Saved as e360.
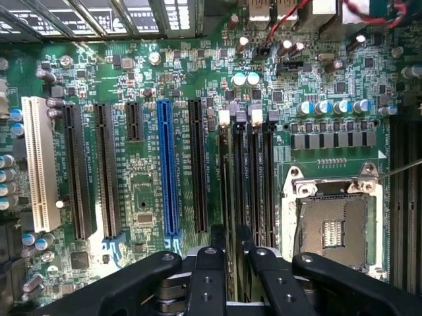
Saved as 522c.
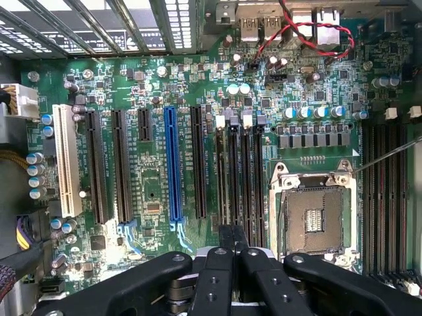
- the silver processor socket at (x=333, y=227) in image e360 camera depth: 19.0 cm
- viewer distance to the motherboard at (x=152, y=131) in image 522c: 21.0 cm
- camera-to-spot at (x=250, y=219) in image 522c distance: 21.8 cm
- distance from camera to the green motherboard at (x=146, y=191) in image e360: 18.2 cm
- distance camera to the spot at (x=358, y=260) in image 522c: 22.8 cm
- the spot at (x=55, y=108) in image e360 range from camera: 16.8 cm
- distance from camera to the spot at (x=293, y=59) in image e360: 18.1 cm
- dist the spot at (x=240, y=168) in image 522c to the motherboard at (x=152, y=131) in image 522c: 7.9 cm
